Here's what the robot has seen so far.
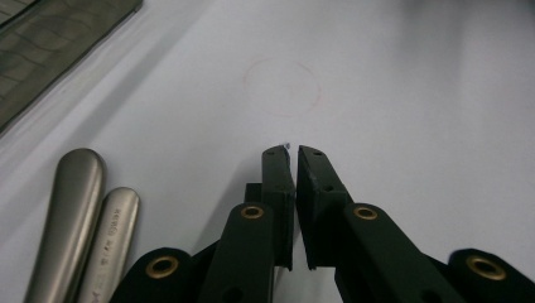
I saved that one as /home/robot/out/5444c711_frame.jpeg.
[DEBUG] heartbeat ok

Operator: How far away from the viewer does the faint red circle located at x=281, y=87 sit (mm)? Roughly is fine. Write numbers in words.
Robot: One hundred forty-one millimetres
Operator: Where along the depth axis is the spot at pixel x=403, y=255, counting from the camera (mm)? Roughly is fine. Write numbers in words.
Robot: Fifty-three millimetres
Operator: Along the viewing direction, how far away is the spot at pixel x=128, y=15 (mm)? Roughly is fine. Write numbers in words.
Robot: One hundred forty-eight millimetres
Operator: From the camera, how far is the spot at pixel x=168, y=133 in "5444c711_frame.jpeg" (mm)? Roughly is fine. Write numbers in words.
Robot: One hundred twenty millimetres
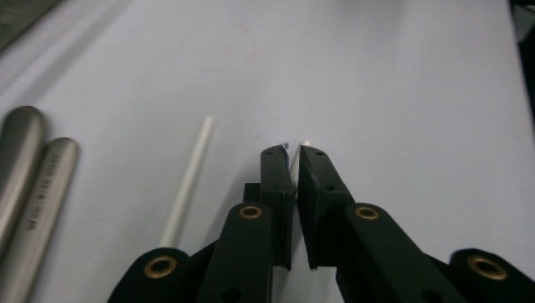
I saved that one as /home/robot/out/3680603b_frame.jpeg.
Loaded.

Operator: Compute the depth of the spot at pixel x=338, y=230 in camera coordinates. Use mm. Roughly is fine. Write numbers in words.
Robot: Seventy-two millimetres
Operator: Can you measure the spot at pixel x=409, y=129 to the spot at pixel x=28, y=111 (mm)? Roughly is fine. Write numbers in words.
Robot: One hundred seventy-one millimetres
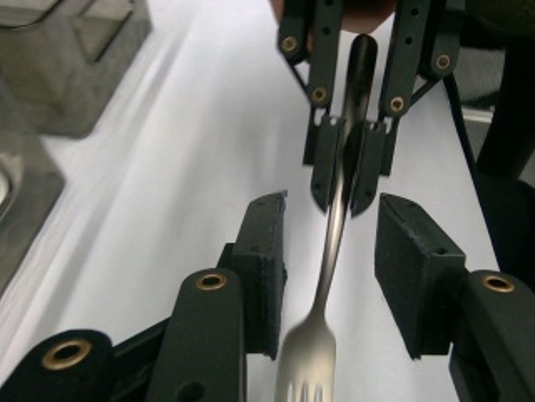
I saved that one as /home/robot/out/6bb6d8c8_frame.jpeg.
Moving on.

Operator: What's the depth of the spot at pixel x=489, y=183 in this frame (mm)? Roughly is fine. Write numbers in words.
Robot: Three hundred thirty-four millimetres
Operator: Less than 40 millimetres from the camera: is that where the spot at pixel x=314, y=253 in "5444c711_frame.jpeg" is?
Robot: No
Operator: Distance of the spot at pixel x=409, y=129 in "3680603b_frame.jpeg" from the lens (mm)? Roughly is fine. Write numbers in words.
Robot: One hundred thirty-two millimetres
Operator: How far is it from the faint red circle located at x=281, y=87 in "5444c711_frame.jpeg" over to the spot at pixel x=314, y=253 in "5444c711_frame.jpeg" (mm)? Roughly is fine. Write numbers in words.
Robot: Ninety millimetres
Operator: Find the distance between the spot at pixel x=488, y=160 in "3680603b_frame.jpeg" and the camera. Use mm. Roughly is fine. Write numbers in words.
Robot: One hundred twenty-seven millimetres
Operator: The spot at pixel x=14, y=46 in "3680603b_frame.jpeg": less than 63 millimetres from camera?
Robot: No
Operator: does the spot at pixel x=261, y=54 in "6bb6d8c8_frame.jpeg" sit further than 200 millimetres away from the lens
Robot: Yes
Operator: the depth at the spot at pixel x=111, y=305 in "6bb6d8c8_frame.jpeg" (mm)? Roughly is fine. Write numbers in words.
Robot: One hundred eighty-seven millimetres
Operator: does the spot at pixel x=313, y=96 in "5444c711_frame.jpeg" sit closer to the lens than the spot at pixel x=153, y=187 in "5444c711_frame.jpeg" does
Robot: No
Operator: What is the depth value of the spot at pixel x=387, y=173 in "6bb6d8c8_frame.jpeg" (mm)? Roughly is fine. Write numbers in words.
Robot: One hundred fifty millimetres
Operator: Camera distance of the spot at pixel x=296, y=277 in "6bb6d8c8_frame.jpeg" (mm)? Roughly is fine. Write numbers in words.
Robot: One hundred ninety-seven millimetres
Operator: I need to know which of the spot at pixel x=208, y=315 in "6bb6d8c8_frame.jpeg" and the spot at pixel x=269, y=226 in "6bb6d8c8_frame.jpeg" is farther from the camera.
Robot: The spot at pixel x=269, y=226 in "6bb6d8c8_frame.jpeg"
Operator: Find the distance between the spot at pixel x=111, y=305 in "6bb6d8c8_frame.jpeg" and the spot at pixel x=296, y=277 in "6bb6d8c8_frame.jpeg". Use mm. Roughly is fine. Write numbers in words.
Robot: Ninety-five millimetres
